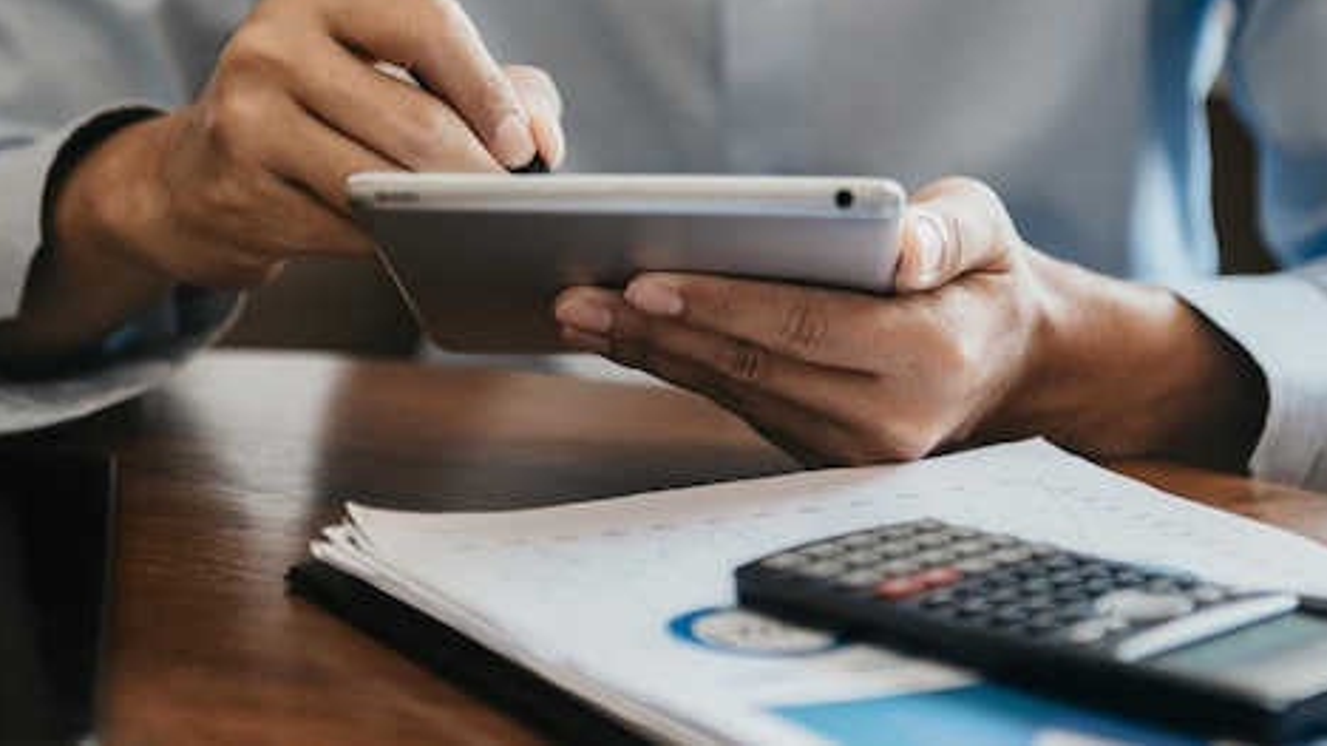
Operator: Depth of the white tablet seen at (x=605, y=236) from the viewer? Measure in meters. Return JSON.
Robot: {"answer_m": 0.843}
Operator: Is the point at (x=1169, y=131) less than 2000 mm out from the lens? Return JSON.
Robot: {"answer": true}
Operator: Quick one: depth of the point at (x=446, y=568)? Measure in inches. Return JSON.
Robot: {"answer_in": 31.5}
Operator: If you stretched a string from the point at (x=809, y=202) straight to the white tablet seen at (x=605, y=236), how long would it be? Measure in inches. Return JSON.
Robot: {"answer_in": 2.3}
